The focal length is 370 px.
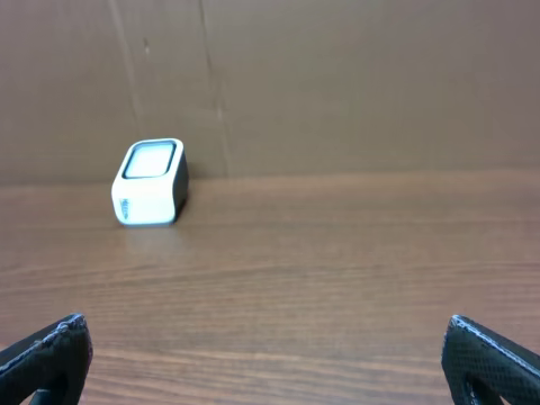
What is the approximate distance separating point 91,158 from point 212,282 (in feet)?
1.420

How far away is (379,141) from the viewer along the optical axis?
60.7cm

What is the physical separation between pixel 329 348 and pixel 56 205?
1.764ft

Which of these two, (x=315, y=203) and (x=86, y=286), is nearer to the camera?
(x=86, y=286)

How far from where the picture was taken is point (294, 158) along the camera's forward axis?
63.8 cm

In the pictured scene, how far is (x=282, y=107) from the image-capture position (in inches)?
23.69

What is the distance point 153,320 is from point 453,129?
52.1cm

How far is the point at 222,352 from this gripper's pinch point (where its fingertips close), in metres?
0.244

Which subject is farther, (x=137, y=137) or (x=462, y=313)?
(x=137, y=137)

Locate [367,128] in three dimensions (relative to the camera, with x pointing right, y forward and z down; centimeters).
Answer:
(15.9, 60.0, -12.1)

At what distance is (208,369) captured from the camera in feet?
0.988

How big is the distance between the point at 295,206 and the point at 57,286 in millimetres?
322

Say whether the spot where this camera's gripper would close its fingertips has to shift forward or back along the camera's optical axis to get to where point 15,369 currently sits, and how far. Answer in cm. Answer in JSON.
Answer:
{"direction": "back", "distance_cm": 2.8}

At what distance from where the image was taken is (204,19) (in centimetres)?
55.6

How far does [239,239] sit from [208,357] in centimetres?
18.4

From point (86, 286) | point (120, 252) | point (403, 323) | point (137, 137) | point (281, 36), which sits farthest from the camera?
point (137, 137)

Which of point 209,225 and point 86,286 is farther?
point 209,225

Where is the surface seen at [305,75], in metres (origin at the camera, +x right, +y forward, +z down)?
(0.056, 0.576, -0.200)

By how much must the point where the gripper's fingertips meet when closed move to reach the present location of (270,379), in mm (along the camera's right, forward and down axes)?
(2, 193, 106)

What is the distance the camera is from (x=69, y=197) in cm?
64.9

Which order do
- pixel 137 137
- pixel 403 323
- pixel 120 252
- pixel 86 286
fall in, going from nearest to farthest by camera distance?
1. pixel 403 323
2. pixel 86 286
3. pixel 120 252
4. pixel 137 137

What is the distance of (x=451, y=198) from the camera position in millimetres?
517

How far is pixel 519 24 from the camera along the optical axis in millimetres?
508

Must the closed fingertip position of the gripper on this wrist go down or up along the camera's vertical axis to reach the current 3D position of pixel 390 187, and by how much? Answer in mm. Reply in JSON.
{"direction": "up", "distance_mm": 58}

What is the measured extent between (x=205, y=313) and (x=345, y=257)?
169mm

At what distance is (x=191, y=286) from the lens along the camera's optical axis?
1.307ft

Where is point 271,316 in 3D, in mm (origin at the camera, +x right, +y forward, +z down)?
(2, 348, 109)
